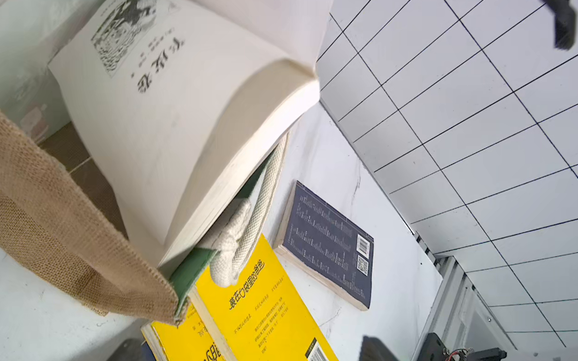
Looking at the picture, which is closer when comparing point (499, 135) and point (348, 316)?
point (348, 316)

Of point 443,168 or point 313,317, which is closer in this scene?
point 313,317

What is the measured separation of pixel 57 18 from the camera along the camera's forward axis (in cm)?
20.0

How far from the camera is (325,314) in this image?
1.574 ft

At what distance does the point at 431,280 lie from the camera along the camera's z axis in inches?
26.52

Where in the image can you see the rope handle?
[229,251]

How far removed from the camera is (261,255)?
0.425 meters

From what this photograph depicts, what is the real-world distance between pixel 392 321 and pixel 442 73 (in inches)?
16.69

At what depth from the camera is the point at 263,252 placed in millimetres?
431

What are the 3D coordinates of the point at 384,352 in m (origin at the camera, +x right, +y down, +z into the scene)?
(0.025, 0.043, 0.089)

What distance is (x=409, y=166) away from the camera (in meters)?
0.720

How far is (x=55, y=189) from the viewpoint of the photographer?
12.8 cm

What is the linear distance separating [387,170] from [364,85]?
7.44 inches

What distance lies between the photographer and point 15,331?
0.254 m

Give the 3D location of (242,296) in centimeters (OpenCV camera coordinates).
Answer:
(-5.7, 12.9, 36.8)

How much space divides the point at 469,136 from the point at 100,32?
2.077 ft

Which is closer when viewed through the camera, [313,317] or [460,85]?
[313,317]

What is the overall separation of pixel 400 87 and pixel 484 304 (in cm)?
47.6
